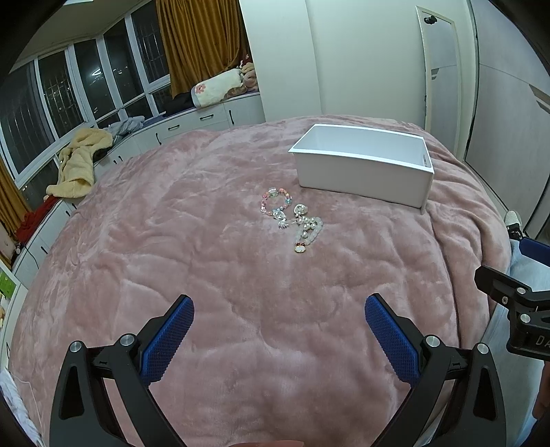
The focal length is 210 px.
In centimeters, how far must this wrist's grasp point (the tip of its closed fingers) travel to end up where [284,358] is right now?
17.4

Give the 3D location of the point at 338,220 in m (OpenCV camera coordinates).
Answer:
(0.117, -0.031, 0.386)

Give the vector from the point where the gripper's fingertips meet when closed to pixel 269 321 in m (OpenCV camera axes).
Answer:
(-0.010, 0.088, 0.157)

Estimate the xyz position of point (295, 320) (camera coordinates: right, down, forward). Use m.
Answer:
(0.026, 0.119, 0.283)

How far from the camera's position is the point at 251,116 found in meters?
1.536

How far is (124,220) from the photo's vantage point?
448mm

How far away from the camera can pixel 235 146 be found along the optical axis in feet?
2.248

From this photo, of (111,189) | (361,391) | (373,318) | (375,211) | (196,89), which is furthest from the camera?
(196,89)

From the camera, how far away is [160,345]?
6.9 cm

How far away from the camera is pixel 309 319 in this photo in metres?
0.280

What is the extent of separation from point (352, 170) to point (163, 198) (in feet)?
1.568

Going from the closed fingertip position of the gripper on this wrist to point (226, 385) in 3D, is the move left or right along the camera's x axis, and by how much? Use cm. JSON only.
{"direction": "left", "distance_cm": 6.8}

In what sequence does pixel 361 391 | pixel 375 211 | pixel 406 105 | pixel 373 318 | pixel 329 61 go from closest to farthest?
pixel 373 318, pixel 361 391, pixel 375 211, pixel 329 61, pixel 406 105

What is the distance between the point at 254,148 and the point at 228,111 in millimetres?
1182

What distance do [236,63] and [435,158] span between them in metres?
1.841

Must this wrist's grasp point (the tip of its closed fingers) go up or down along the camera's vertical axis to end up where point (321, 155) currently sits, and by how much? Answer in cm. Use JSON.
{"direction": "up", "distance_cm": 19.3}

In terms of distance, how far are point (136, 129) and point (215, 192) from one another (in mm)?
2000

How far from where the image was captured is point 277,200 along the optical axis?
45.5cm

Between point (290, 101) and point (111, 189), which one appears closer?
point (111, 189)

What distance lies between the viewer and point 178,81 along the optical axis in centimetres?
164.7

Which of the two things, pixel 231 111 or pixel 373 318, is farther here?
pixel 231 111

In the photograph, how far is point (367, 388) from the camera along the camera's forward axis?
0.645 ft

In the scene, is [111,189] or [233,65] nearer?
[111,189]

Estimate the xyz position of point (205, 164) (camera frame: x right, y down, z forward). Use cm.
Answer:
(-22.3, -22.8, 61.3)

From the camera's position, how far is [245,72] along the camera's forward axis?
1309mm

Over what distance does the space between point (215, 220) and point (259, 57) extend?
117.2cm

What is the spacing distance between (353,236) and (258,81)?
1.240 m
